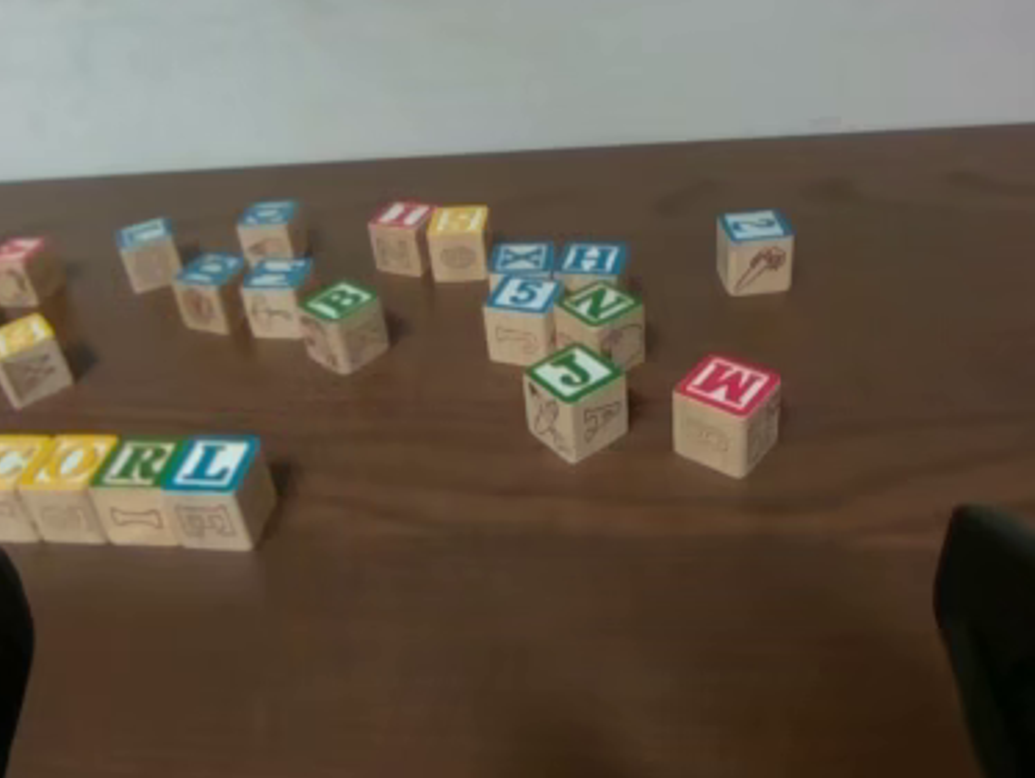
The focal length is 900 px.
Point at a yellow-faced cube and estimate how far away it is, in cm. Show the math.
Location: (56, 483)
Edge pixels: (67, 436), (67, 541)
Size in the image = 541 - 436 = 105 px
Actual size ~ 4.1 cm
Distance = focal length * actual size / size in the image = 900 * 4.1 / 105 = 35.1 cm
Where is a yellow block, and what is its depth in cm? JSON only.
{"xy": [12, 452], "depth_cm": 35.9}
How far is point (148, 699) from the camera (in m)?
0.288
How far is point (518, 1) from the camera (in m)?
0.576
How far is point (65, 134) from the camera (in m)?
0.685
